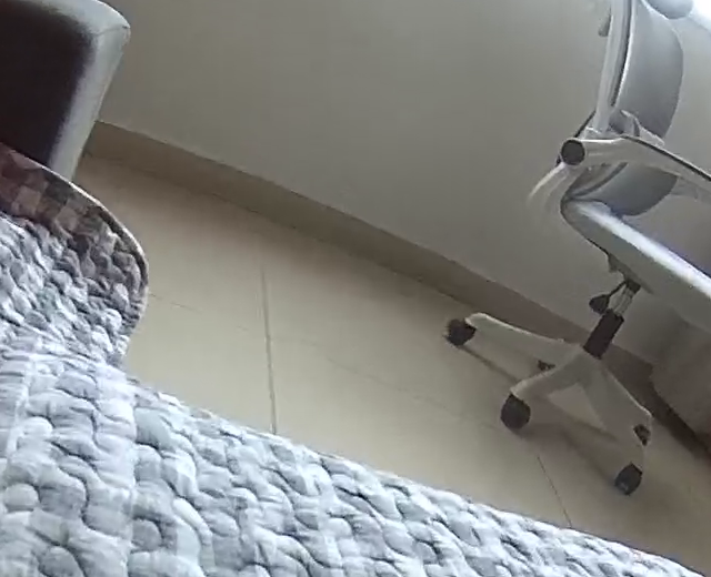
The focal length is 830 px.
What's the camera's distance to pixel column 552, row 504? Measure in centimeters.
About 150.3 cm.
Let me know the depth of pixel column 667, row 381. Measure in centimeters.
About 242.0 cm.
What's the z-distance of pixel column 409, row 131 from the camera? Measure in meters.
About 2.197 m.
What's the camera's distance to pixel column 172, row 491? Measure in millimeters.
About 312 mm.
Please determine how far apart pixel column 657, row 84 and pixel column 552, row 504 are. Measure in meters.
About 1.034 m.
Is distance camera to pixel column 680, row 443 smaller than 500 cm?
Yes.
